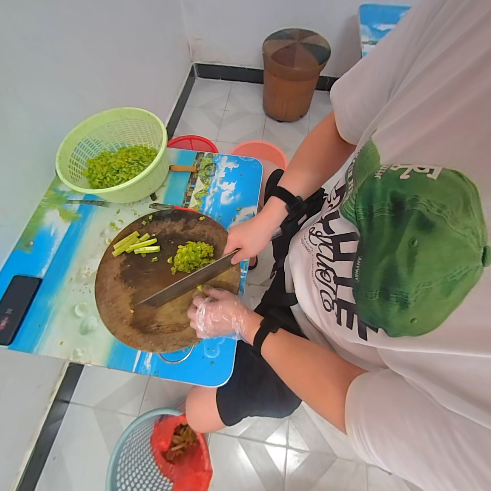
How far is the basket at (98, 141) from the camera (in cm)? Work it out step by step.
Endpoints: (55, 159), (168, 159)
True span ≈ 32.1 cm
Span in the image = 168 − 55 = 113 px
Focal length ≈ 210 px
Depth = focal length × true span / span in the image = 210 × 32.1 / 113 = 59.7 cm
